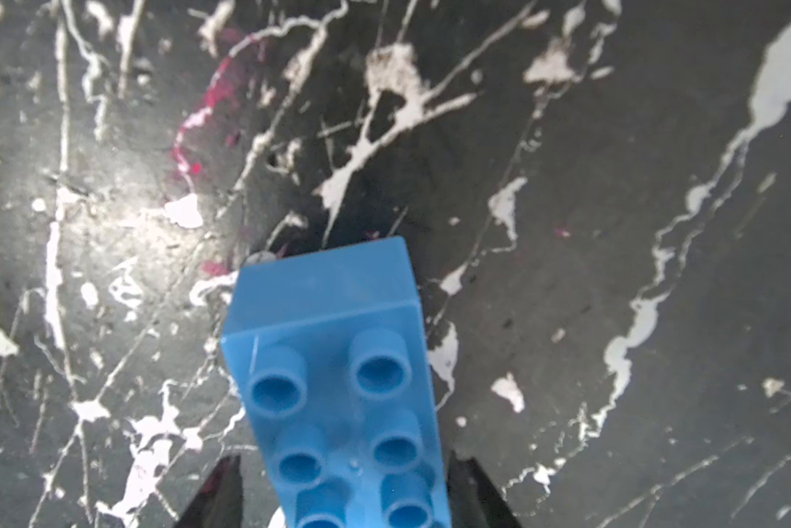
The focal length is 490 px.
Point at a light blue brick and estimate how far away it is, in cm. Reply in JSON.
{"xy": [324, 351], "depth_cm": 7.2}
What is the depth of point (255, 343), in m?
0.071
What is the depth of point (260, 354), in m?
0.071
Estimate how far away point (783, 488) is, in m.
0.126
